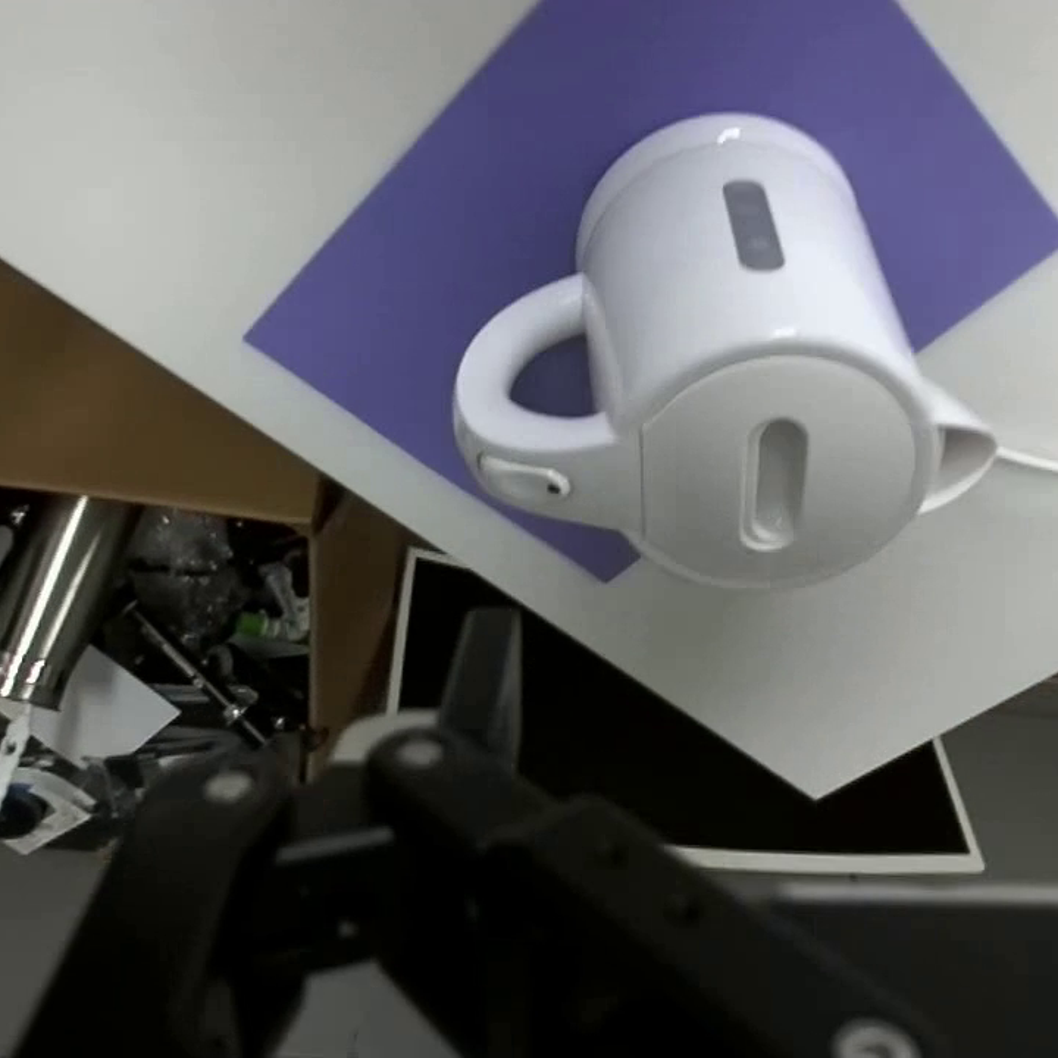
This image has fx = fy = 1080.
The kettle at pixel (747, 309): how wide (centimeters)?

17.0

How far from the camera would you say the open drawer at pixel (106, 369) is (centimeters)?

100.1

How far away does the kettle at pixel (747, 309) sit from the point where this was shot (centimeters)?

36.6

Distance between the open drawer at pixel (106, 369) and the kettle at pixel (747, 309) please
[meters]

0.821

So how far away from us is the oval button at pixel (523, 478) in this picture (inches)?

15.5

